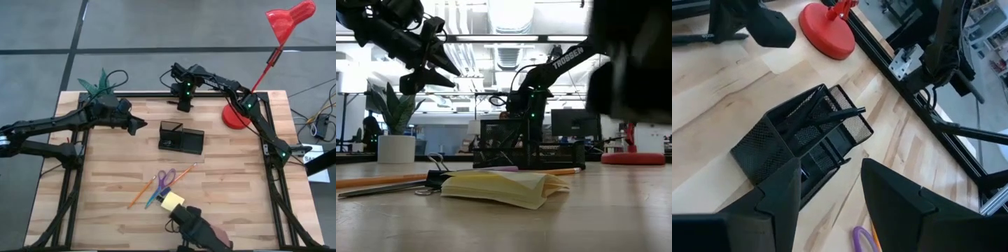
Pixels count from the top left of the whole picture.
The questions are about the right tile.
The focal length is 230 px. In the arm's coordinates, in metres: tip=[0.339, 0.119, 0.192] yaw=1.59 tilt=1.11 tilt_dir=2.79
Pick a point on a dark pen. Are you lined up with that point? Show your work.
Dark pen: pixel (844, 114)
Going straight down, the gripper lands at: (716, 236)
Gap right in the image: about 0.088 m
Gap up in the image: about 0.129 m
Image right, in the arm's axes = (cos(yaw), sin(yaw)) = (cos(1.59), sin(1.59)) = (-0.019, 1.000)
Image up, in the arm's axes = (-sin(yaw), cos(yaw)) = (-1.000, -0.019)
Move = gap right * image right + gap up * image up = 0.088 * (-0.019, 1.000) + 0.129 * (-1.000, -0.019) = (-0.131, 0.086) m
Goal = tip + move = (0.339, 0.119) + (-0.131, 0.086) = (0.208, 0.205) m
Length of the move = sqrt((-0.131)^2 + 0.086^2) = 0.157 m
Lined up (within 0.02 m)? 0.157 >= 0.02, so no
